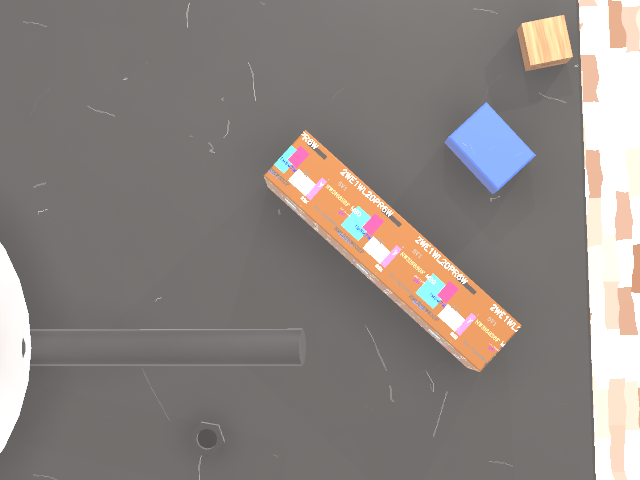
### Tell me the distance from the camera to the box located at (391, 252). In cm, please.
approximately 103.7 cm

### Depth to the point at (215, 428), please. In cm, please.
approximately 111.6 cm

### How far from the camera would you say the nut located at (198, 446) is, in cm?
approximately 111.5 cm

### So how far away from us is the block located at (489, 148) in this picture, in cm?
approximately 109.8 cm

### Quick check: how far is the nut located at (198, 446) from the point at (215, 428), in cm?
approximately 1.5 cm

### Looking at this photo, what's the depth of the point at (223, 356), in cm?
approximately 106.2 cm

